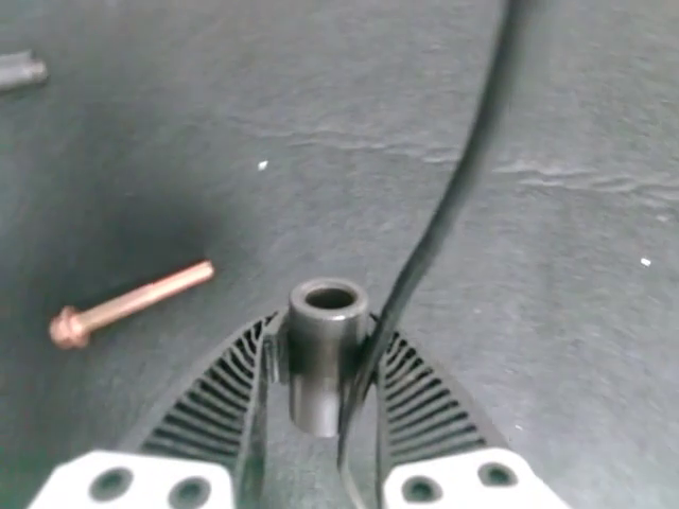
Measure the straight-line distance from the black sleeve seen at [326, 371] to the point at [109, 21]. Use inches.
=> approx. 10.2 in
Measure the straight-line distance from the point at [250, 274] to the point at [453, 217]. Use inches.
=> approx. 4.3 in
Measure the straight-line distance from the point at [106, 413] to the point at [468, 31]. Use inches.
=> approx. 11.0 in
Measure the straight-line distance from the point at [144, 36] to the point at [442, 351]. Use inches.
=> approx. 9.3 in
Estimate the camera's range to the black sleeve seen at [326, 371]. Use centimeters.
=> approx. 11.4 cm
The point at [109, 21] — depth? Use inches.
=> approx. 10.6 in
